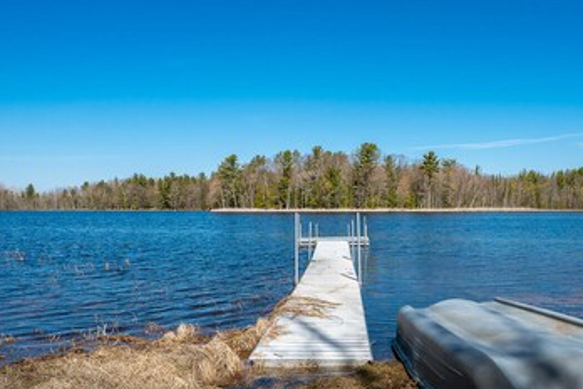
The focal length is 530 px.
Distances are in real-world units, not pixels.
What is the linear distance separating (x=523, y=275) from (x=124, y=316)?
1612 centimetres

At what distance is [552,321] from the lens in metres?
6.33

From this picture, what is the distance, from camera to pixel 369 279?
21.6 meters

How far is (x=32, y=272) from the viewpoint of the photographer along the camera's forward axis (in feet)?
73.7

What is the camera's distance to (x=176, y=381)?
6695 millimetres

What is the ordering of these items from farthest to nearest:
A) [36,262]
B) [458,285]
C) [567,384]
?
1. [36,262]
2. [458,285]
3. [567,384]

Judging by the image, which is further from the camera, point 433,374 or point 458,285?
point 458,285

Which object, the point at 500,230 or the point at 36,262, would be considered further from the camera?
the point at 500,230

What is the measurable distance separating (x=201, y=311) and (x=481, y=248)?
24.0 metres

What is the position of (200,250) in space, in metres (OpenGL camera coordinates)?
(-5.56, -3.53, -32.64)

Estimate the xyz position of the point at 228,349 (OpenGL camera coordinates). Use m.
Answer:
(-1.01, -2.53, -8.52)

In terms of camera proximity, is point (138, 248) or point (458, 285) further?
point (138, 248)

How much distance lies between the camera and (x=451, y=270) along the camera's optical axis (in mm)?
23193

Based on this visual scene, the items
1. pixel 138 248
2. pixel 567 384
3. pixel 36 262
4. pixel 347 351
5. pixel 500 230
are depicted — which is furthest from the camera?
pixel 500 230

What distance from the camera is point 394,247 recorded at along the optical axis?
35774 millimetres

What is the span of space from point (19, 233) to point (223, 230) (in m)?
19.5

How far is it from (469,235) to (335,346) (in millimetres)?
39336

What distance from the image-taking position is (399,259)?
28.5m

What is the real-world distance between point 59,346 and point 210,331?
315cm

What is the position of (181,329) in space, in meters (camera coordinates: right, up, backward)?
(-2.29, -2.85, -11.06)

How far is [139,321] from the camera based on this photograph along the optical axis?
13.4m

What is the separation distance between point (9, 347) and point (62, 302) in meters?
5.07

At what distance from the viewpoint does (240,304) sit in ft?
51.6
